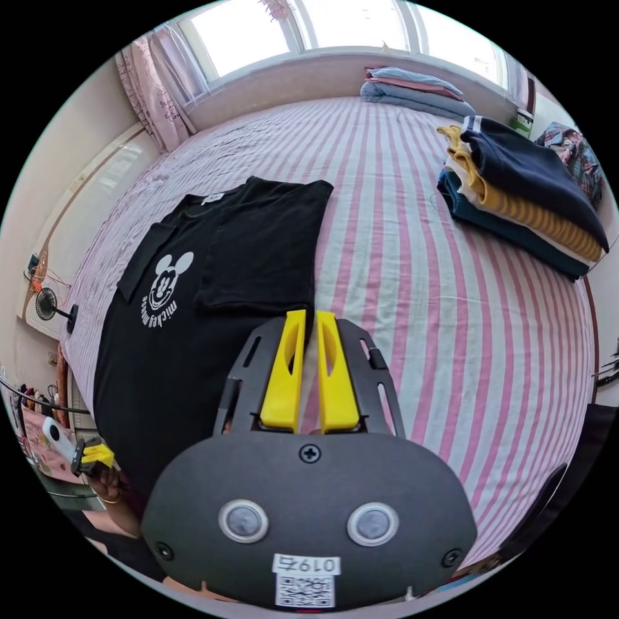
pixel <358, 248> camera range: 17.7cm
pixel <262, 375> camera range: 7.2cm
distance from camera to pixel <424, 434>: 10.8cm
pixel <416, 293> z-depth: 14.9cm
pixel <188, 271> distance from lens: 21.8cm
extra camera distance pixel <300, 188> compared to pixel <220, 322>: 3.9cm
